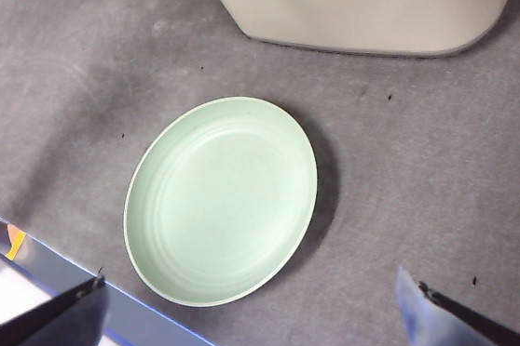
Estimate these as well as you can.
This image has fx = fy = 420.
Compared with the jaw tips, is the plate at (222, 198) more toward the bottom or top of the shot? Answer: top
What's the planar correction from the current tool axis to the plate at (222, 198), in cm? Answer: left: 3.2, down: 6.5
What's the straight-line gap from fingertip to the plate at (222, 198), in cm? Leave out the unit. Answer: 26.9
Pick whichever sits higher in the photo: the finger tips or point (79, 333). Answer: the finger tips
